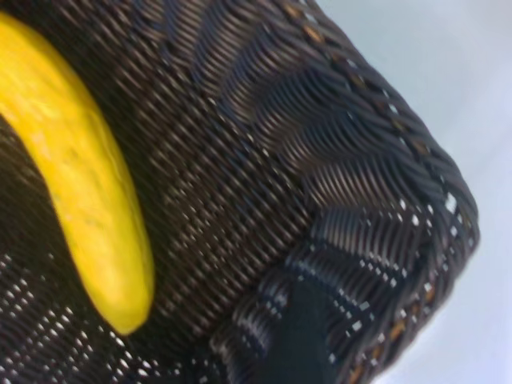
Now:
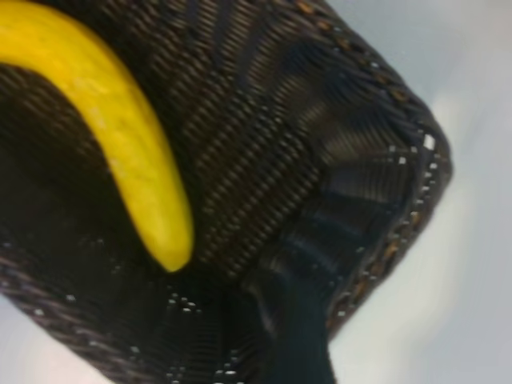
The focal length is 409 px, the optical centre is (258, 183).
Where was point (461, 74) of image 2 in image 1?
[472, 106]
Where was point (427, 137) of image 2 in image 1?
[450, 197]
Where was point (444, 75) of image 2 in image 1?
[454, 106]
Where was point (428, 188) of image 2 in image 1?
[447, 257]
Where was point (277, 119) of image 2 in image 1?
[264, 151]
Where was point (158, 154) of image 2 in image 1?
[114, 191]
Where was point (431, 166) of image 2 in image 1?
[452, 231]
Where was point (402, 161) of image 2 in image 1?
[415, 221]
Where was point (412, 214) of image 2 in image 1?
[426, 287]
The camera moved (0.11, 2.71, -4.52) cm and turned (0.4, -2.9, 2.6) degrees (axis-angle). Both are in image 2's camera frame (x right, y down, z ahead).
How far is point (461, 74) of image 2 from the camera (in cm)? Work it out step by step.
In image 1: (472, 106)
Lens distortion: small
With the camera's turn undone = (472, 106) rotated by (-0.4, 2.9, -2.6) degrees = (495, 96)
Shift in x = 495 − 461 = 34 px
Pixels from centre = 495 − 258 = 237 px
Depth = (focal length × move right − pixels from centre × move ahead) / shift = (409 × 0.11 − 237 × (-4.52)) / 34 = (44.99 − (-1071.24)) / 34 = 1116.23 / 34 = 32.8 cm
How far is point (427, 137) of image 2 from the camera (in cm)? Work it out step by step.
In image 1: (450, 197)
Lens distortion: small
With the camera's turn undone = (450, 197) rotated by (-0.4, 2.9, -2.6) degrees = (476, 191)
Shift in y = 191 − 137 = 54 px
Pixels from centre = 191 − 183 = 8 px
Depth = (focal length × move down − pixels from centre × move ahead) / shift = (409 × 2.71 − 8 × (-4.52)) / 54 = (1108.39 − (-36.16)) / 54 = 1144.55 / 54 = 21.2 cm
